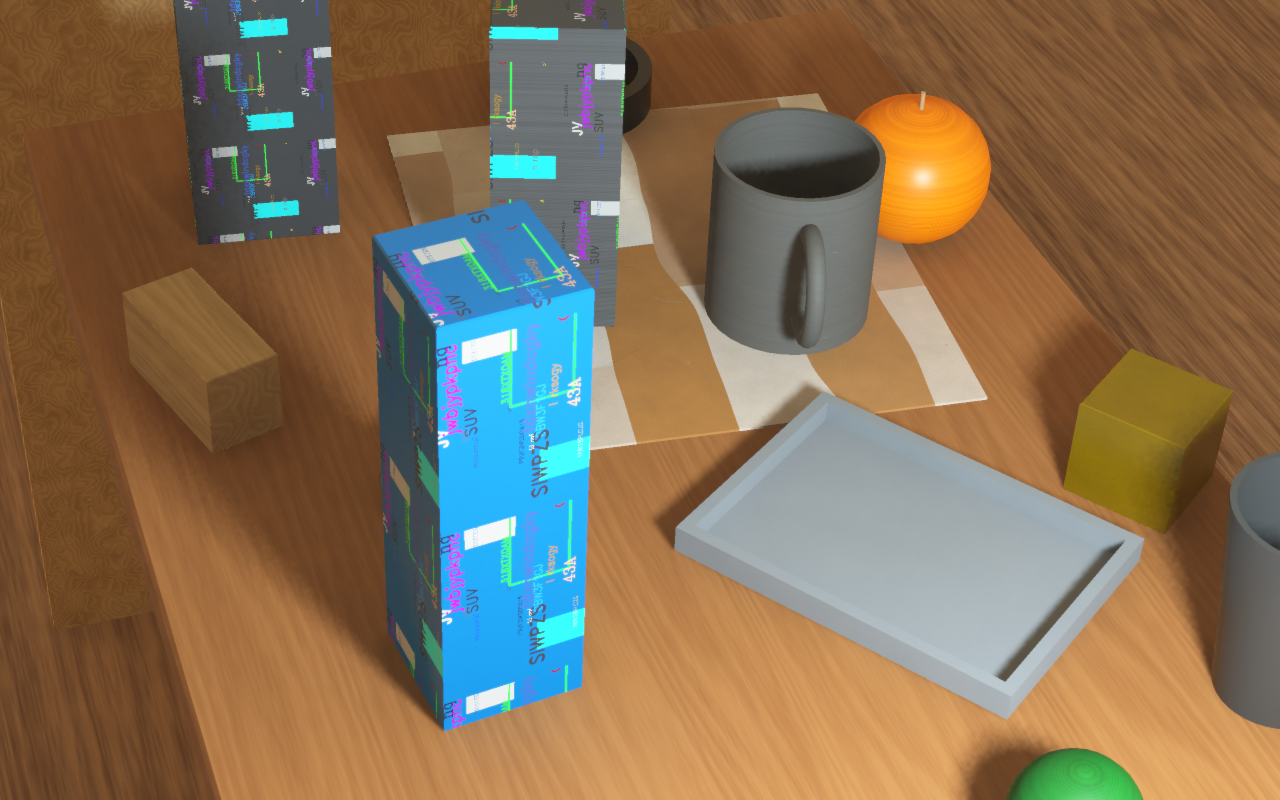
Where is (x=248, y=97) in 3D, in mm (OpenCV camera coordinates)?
(-202, -156, 1240)

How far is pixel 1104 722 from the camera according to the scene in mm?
1042

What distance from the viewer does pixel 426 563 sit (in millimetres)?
980

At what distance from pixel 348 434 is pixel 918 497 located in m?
0.278

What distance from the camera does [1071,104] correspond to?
2752 mm

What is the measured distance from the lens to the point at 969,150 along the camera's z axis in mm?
1273

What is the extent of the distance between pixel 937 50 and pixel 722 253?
5.510 ft

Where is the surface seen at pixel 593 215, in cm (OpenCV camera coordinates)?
(-2.3, -9.2, 120.1)

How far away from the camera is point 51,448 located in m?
1.913

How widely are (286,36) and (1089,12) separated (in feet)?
6.125

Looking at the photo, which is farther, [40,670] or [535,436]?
[40,670]

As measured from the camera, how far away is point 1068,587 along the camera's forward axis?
3.612ft

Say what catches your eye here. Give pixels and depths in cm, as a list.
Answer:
- tray [912,551]: 111.6 cm
- box [484,457]: 93.7 cm

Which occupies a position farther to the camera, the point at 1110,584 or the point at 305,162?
the point at 305,162

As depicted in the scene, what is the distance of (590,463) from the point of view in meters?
1.163

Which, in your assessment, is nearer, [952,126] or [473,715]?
[473,715]

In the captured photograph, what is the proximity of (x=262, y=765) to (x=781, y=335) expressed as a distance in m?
0.370

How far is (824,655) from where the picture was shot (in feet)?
3.501
